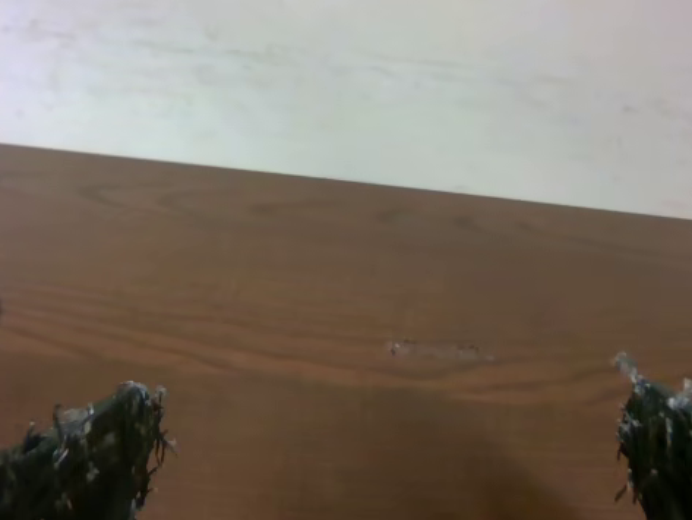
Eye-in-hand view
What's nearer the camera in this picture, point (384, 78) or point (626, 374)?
Point (626, 374)

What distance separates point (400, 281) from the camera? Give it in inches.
Approx. 17.1 inches

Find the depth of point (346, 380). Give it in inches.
Approx. 12.9 inches

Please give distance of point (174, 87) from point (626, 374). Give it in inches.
Approx. 22.2 inches

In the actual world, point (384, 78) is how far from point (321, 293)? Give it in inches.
Approx. 11.3 inches

